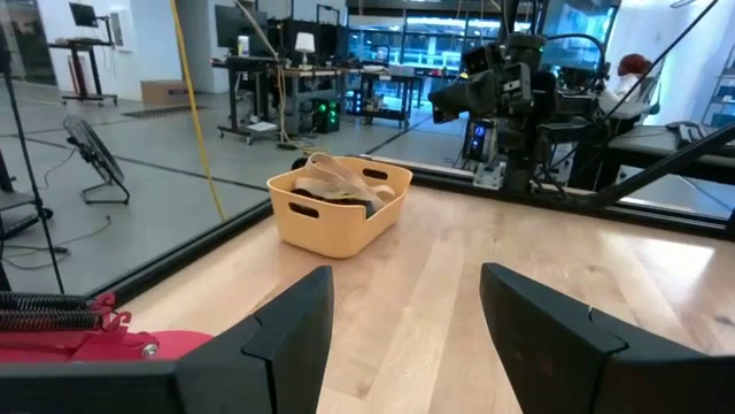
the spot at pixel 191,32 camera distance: 5.12 m
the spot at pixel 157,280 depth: 0.38 m
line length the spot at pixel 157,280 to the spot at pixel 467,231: 0.42 m
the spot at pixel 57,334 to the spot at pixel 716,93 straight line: 5.64 m
